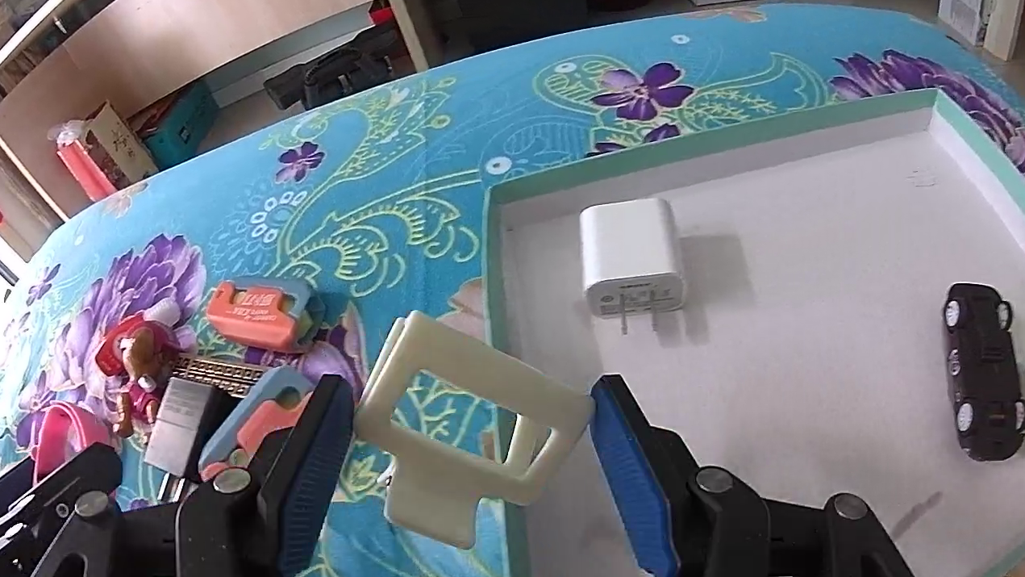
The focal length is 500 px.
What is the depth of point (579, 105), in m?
0.300
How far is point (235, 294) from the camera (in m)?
0.264
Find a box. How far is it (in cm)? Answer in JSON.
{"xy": [176, 123], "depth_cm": 140.2}
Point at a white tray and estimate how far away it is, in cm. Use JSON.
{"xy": [830, 229], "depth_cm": 19.1}
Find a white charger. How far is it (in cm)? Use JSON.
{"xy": [632, 273], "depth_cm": 18.4}
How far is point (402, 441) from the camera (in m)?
0.114
